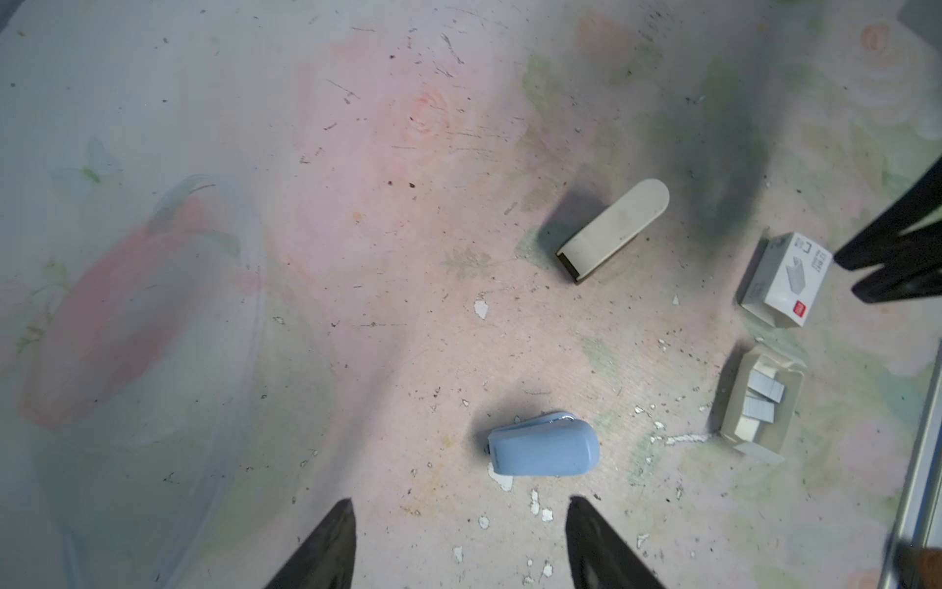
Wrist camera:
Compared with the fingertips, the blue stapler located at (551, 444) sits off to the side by 0.052 metres to the right.
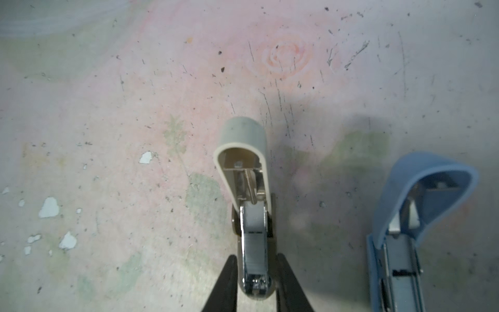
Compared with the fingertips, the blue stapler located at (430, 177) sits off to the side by 0.077 metres to the right.
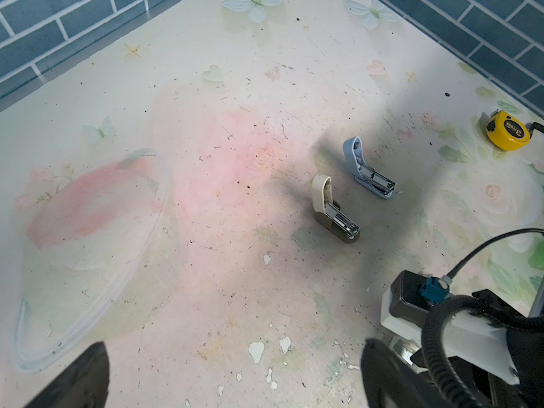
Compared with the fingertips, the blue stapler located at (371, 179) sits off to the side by 0.203 metres to the right.
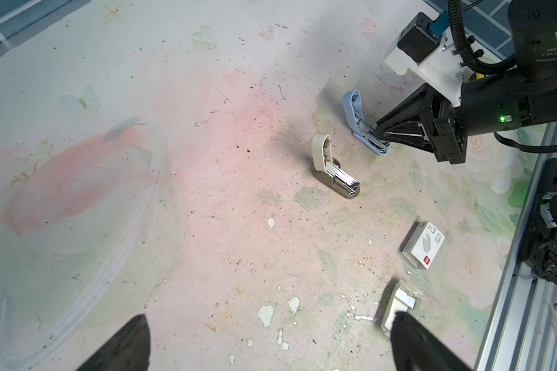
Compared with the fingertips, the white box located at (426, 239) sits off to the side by 0.216 metres to the right.
